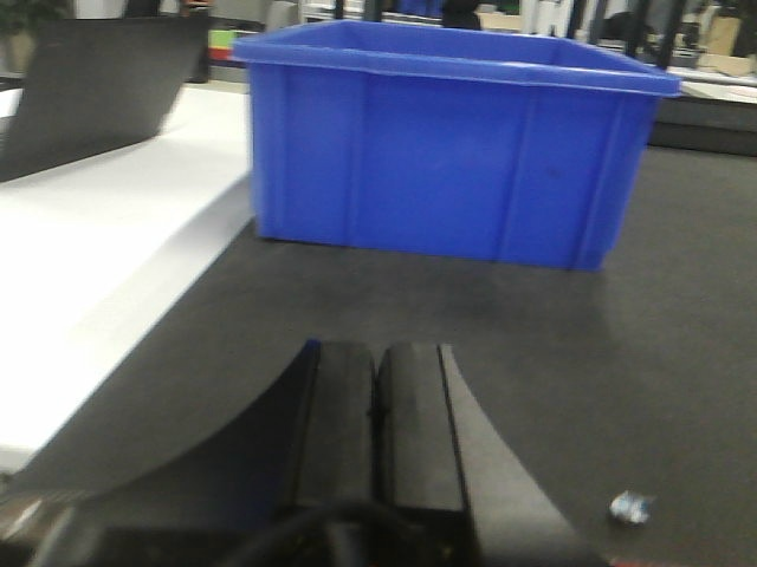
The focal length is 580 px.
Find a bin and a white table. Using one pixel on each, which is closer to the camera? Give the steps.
Bin: at (448, 142), depth ≈ 47.2 cm
White table: at (107, 247), depth ≈ 53.5 cm
Comparison: 47.2 < 53.5
Closer: bin
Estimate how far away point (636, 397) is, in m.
0.360
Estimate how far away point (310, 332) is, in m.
0.396
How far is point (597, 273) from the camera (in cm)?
51.8
